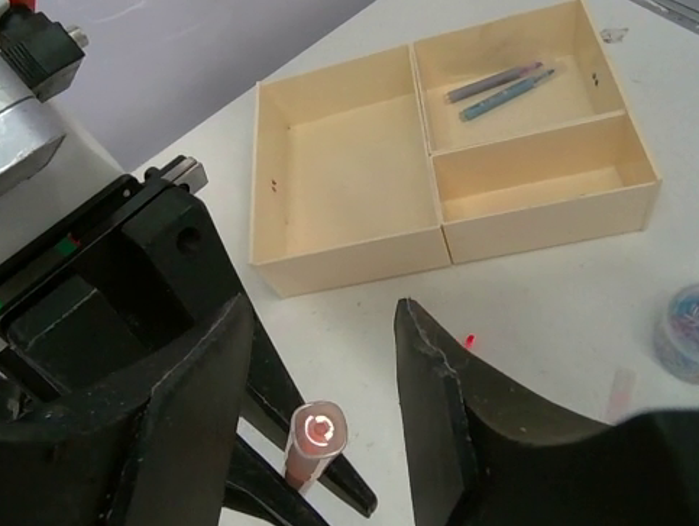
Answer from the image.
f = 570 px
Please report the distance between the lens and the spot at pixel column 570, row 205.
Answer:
Approximately 43.7 cm.
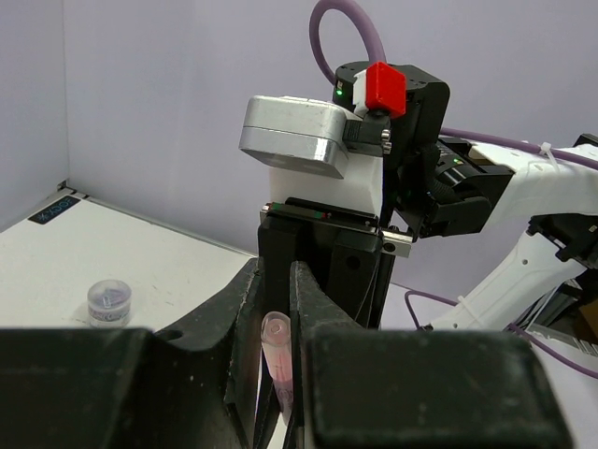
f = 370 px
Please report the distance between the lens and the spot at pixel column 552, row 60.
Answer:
Approximately 55.2 cm.
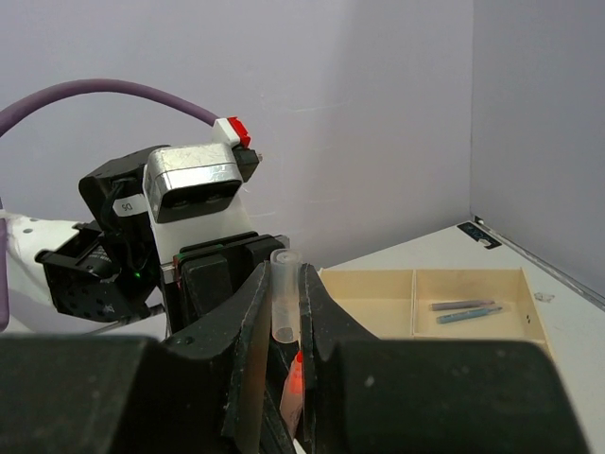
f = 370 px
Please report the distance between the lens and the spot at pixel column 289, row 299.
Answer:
Approximately 14.0 cm.
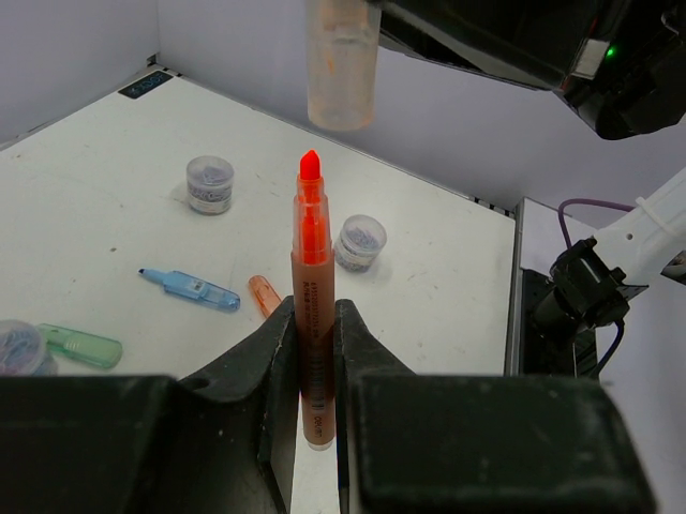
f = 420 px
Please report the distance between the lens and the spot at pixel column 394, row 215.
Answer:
Approximately 65.0 cm.
